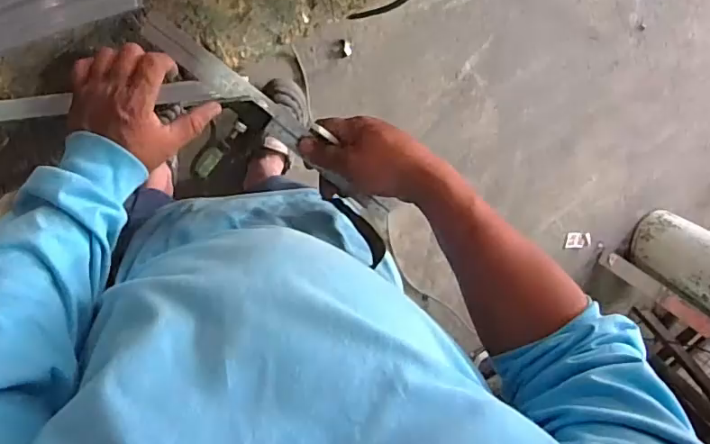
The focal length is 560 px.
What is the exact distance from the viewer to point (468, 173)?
4.715 ft

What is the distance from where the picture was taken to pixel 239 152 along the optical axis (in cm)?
116.7

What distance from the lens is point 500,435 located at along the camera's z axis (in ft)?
0.84

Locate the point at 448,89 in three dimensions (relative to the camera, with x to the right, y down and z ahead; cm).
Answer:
(23.7, -31.5, 133.6)

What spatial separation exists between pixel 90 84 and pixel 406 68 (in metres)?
0.96

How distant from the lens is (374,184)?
48.4 cm

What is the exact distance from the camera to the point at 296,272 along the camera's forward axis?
13.84 inches

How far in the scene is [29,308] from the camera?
0.32 m

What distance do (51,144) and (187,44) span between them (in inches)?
6.70

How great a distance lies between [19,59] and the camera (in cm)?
44.0

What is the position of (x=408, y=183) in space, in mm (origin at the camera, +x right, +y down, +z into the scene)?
(45, -31, 467)

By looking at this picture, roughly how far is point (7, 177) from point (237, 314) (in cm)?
33.1

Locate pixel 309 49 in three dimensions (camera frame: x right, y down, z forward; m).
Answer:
(-0.097, -0.389, 1.218)

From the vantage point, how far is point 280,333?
0.31m

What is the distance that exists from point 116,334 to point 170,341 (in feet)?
0.14

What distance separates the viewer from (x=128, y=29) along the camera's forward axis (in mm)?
462

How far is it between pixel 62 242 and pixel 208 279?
0.13 metres
